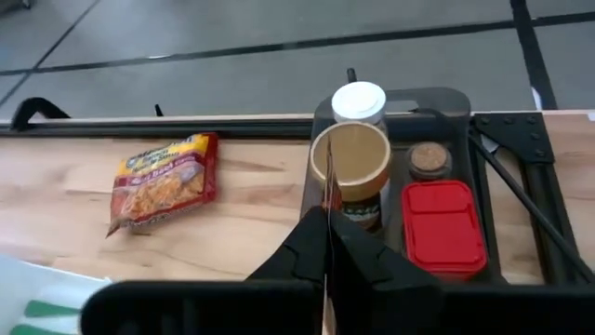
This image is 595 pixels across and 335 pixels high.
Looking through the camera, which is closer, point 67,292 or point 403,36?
point 67,292

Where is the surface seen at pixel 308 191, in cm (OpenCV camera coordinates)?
(0.9, 1.9, 25.3)

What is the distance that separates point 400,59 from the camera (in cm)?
171.1

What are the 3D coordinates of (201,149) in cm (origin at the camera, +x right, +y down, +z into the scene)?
(-12.2, -2.5, 38.3)

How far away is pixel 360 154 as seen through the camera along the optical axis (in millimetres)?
224

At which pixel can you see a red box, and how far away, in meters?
[443,228], 0.212 meters

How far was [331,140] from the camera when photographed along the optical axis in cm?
23.6

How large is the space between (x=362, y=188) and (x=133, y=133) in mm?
399

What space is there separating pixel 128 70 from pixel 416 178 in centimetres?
263.0

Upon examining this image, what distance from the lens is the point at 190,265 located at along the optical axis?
335 millimetres

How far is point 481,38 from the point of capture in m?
1.66

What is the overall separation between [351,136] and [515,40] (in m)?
1.88

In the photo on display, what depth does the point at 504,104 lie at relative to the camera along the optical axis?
1390 mm

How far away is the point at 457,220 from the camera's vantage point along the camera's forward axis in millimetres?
213

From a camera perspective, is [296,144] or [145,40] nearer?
[296,144]

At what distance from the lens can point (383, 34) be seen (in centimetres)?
186.2

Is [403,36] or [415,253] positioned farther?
[403,36]

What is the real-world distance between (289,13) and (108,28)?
184.0 centimetres
